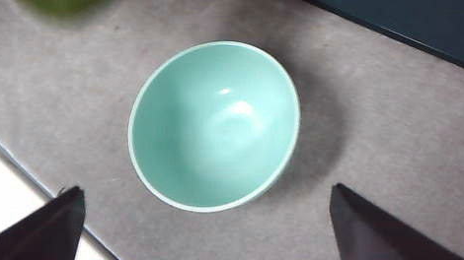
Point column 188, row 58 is 52 millimetres above the work surface.
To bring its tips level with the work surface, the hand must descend 204 millimetres.
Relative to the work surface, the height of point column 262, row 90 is 23 millimetres.
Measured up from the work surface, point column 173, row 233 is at 0 millimetres.
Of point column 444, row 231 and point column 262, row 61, point column 262, row 61 is higher.
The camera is 322 millimetres above the work surface.
